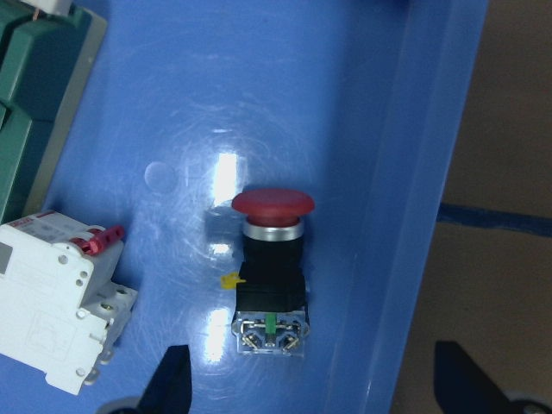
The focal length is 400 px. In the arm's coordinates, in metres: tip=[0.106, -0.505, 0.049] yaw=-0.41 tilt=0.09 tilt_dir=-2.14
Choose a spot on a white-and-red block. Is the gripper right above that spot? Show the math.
White-and-red block: pixel (60, 302)
Spot straight below the gripper: (307, 332)
Error right in the picture ≈ -0.107 m
Error up in the picture ≈ 0.016 m
Picture right, in the arm's axes = (cos(yaw), sin(yaw)) = (cos(-0.41), sin(-0.41)) = (0.917, -0.399)
Picture up, in the arm's axes = (-sin(yaw), cos(yaw)) = (0.399, 0.917)
Move = error right · picture right + error up · picture up = -0.107 · (0.917, -0.399) + 0.016 · (0.399, 0.917) = (-0.092, 0.057) m
Target = tip + move = (0.106, -0.505) + (-0.092, 0.057) = (0.014, -0.448) m
Length of the move = √((-0.092)² + 0.057²) = 0.108 m
Lined up (within 0.02 m)? 0.108 ≥ 0.02, so no
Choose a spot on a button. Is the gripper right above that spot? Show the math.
Button: pixel (272, 268)
Spot straight below the gripper: (307, 332)
Error right in the picture ≈ -0.016 m
Error up in the picture ≈ 0.028 m
Picture right, in the arm's axes = (cos(yaw), sin(yaw)) = (cos(-0.41), sin(-0.41)) = (0.917, -0.399)
Picture up, in the arm's axes = (-sin(yaw), cos(yaw)) = (0.399, 0.917)
Move = error right · picture right + error up · picture up = -0.016 · (0.917, -0.399) + 0.028 · (0.399, 0.917) = (-0.003, 0.032) m
Target = tip + move = (0.106, -0.505) + (-0.003, 0.032) = (0.103, -0.473) m
Length of the move = √((-0.003)² + 0.032²) = 0.032 m
Lined up (within 0.02 m)? 0.032 ≥ 0.02, so no
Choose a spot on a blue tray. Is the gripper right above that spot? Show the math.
Blue tray: pixel (345, 86)
Spot straight below the gripper: (307, 332)
Error right in the picture ≈ 0.019 m
Error up in the picture ≈ 0.107 m
Picture right, in the arm's axes = (cos(yaw), sin(yaw)) = (cos(-0.41), sin(-0.41)) = (0.917, -0.399)
Picture up, in the arm's axes = (-sin(yaw), cos(yaw)) = (0.399, 0.917)
Move = error right · picture right + error up · picture up = 0.019 · (0.917, -0.399) + 0.107 · (0.399, 0.917) = (0.060, 0.091) m
Target = tip + move = (0.106, -0.505) + (0.060, 0.091) = (0.166, -0.414) m
Length of the move = √(0.060² + 0.091²) = 0.109 m
Lined up (within 0.02 m)? 0.109 ≥ 0.02, so no
